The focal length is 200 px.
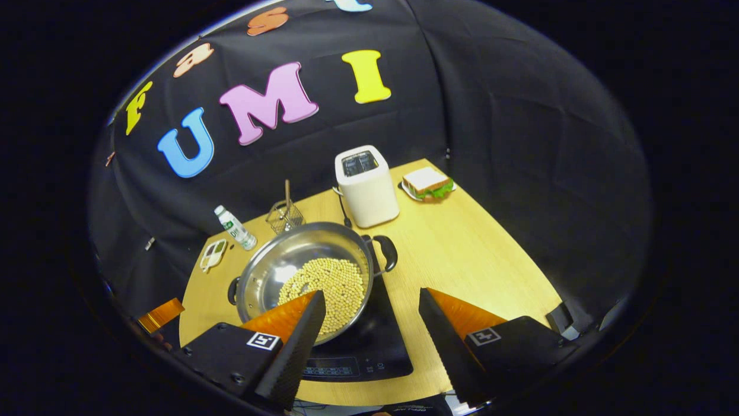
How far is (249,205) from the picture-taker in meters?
0.82

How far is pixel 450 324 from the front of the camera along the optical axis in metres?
0.08

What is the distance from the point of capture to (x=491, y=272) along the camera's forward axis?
0.29m

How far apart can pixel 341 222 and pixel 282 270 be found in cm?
24.9

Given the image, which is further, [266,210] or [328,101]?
[266,210]

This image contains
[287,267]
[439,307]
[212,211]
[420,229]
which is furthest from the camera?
[212,211]

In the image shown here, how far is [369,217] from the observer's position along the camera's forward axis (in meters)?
0.48

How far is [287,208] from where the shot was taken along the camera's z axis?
551 millimetres

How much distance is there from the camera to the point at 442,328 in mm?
83

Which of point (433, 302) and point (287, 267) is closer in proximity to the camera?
point (433, 302)

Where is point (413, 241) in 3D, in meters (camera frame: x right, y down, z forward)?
(0.103, 0.087, 0.427)

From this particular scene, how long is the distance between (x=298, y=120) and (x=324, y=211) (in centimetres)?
43.3

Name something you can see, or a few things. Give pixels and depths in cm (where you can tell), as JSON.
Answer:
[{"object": "plate", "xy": [405, 188], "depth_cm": 58.6}, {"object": "pot", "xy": [285, 260], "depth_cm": 38.1}, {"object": "white toaster", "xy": [366, 189], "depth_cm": 42.6}, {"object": "dark handle", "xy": [385, 251]}]

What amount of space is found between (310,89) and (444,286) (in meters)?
0.83

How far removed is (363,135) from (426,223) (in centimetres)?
54.3

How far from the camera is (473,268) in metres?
0.32

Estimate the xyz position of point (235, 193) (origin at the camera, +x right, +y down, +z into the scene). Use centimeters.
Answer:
(-64.9, -8.5, 75.5)

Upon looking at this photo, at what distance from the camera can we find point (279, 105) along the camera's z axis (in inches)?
23.05
